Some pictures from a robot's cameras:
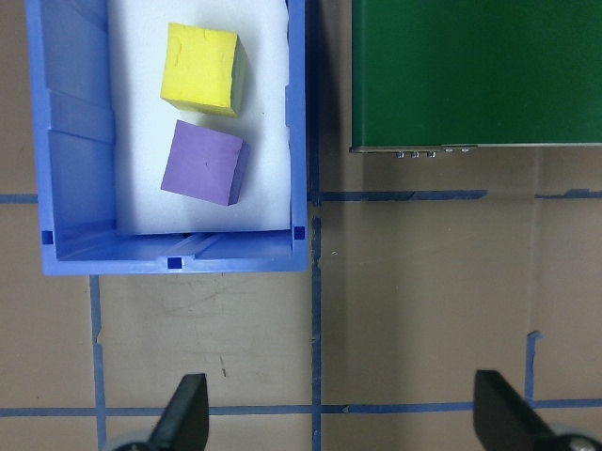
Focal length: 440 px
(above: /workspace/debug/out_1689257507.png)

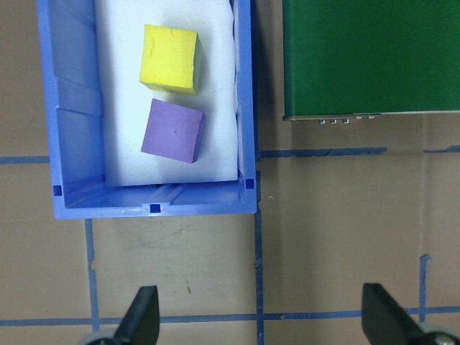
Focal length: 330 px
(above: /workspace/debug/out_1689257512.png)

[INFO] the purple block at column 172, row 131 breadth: 5.9 cm
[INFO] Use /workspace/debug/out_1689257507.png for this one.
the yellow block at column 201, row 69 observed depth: 36.2 cm
